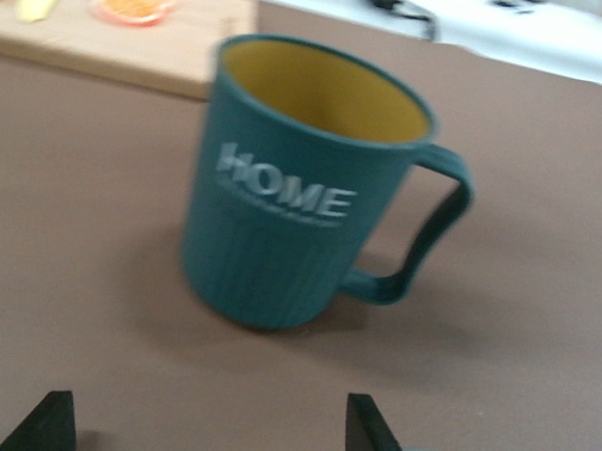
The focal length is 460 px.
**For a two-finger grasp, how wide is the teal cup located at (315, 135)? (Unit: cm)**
approx. 10.5 cm

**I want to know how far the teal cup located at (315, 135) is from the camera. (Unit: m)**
approx. 0.135 m

